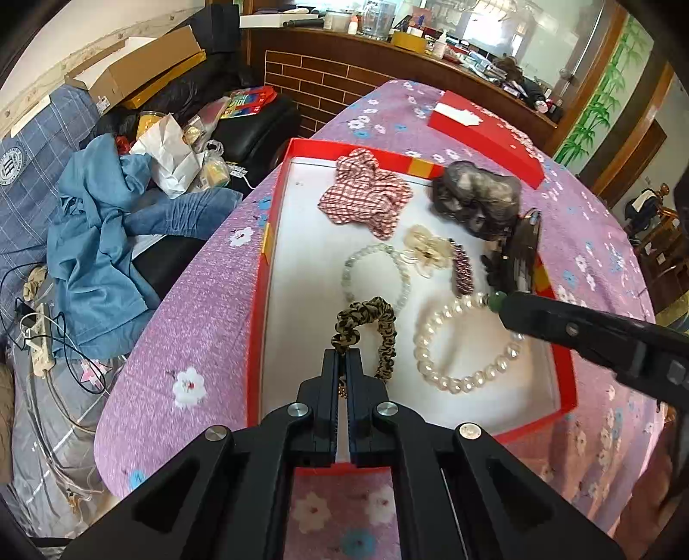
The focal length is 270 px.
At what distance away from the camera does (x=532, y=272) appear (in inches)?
7.84

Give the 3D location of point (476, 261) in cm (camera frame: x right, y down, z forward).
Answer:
(12.6, -2.6, 22.8)

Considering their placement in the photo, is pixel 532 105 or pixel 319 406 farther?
pixel 532 105

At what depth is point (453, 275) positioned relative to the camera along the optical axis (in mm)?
212

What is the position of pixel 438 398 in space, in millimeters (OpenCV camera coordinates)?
(66, 75, 162)

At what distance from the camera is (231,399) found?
0.141 metres

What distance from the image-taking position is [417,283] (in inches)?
7.90

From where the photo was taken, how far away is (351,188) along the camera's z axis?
0.195 meters

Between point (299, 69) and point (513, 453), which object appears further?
point (299, 69)

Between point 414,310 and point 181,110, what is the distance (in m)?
0.854

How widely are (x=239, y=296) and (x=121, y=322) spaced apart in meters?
0.525

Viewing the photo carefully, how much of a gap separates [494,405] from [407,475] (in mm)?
160

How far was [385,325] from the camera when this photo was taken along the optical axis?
0.145 metres

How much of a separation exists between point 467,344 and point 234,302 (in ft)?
0.571

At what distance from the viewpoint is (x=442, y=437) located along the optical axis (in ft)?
0.222

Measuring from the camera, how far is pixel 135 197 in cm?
46.8

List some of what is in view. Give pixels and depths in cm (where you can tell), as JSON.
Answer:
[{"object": "checked scrunchie", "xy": [366, 198], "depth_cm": 19.0}, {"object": "red tray", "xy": [254, 336], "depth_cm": 14.2}, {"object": "pale bead bracelet", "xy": [375, 276]}, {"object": "purple floral tabletop", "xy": [198, 310], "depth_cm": 16.6}, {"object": "pearl bracelet", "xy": [463, 340]}]

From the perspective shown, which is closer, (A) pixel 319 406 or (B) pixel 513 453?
(A) pixel 319 406
